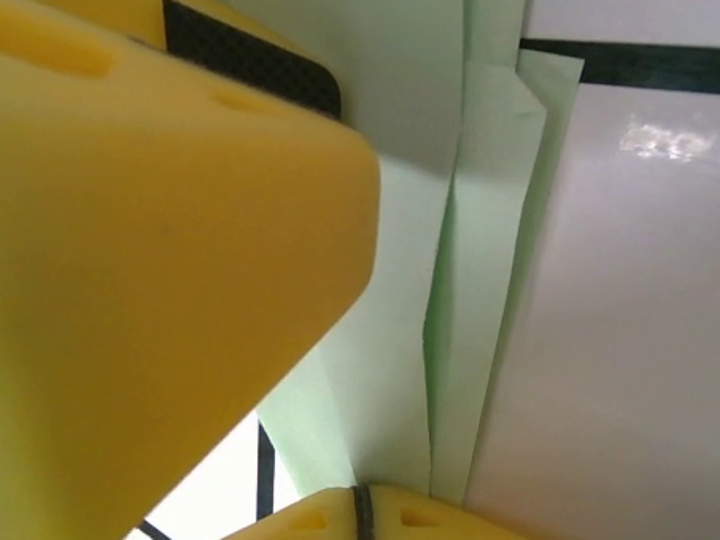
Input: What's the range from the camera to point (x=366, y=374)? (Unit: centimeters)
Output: 8.7 centimeters
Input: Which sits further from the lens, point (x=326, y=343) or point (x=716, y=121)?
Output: Point (x=326, y=343)
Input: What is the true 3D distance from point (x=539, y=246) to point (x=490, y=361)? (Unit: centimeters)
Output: 1.6 centimeters
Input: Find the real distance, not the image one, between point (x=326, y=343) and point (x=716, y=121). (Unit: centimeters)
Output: 5.5 centimeters
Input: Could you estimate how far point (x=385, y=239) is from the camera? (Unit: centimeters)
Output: 8.1 centimeters
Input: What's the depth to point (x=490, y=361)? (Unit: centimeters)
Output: 7.6 centimeters
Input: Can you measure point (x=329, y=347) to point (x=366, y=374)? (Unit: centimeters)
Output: 0.7 centimeters
